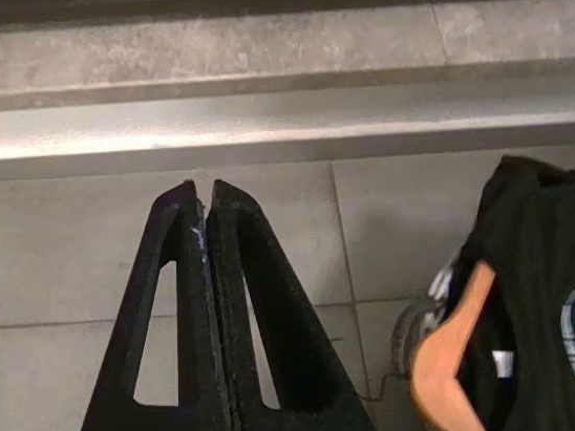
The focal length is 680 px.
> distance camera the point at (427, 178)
1.128 m.
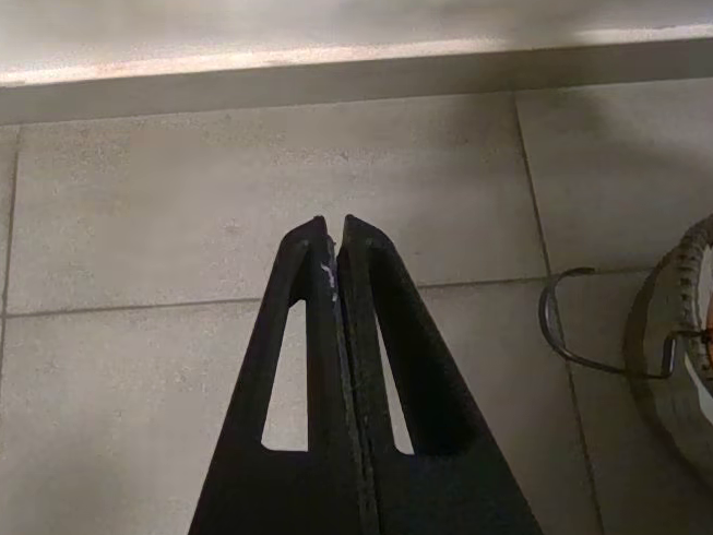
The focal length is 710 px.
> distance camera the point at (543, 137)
0.831 m.
